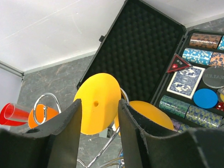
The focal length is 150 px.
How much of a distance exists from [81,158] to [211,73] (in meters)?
0.475

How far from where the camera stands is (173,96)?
1.382ft

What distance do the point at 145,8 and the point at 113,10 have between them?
111 millimetres

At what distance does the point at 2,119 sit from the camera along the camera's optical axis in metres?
0.561

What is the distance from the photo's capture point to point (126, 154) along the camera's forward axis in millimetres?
96

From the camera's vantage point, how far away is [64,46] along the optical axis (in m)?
0.701

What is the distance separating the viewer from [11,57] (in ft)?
2.584

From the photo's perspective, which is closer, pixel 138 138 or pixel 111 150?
pixel 138 138

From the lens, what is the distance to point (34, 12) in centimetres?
52.6

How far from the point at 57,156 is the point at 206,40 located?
1.597ft

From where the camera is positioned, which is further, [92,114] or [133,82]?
[133,82]

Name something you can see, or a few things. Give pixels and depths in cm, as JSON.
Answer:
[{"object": "bowl", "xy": [152, 112], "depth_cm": 24.1}]

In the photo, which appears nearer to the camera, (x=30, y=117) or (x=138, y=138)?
(x=138, y=138)

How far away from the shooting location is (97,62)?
0.428 meters

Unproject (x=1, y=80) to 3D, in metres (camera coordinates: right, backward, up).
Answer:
(-0.642, -0.835, 0.017)

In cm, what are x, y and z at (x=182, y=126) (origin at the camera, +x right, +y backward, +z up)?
(17.0, -37.7, -10.2)

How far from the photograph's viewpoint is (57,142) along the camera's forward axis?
2.45 inches

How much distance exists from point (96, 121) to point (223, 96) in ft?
1.153
